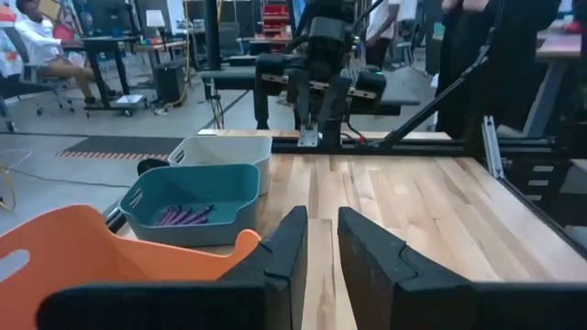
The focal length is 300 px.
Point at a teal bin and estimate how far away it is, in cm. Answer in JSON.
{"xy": [196, 187], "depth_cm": 54.6}
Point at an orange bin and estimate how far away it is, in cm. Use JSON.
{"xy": [80, 256], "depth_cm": 36.1}
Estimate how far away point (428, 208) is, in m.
0.55
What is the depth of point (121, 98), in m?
4.09
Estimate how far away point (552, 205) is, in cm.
76.2
